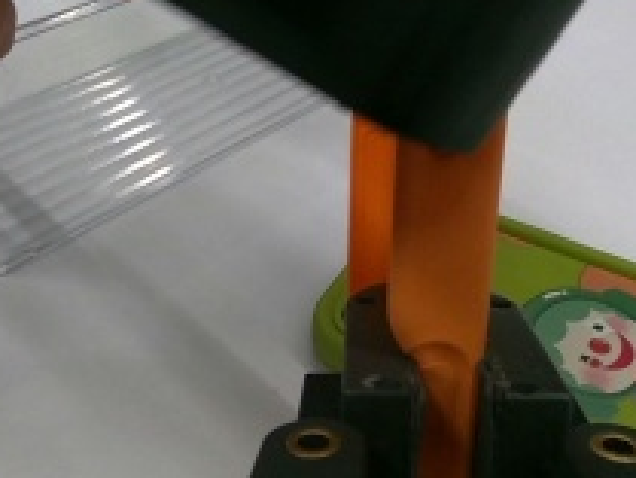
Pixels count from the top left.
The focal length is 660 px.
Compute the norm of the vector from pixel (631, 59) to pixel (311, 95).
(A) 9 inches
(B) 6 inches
(B)
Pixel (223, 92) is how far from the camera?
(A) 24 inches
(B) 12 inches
(B)
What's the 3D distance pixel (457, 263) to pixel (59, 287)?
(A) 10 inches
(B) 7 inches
(B)
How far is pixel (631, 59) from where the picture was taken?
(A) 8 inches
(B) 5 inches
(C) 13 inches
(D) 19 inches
(C)
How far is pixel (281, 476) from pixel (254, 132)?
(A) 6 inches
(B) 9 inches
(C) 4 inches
(B)
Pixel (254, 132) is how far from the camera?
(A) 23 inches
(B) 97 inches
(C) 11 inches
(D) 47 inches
(C)
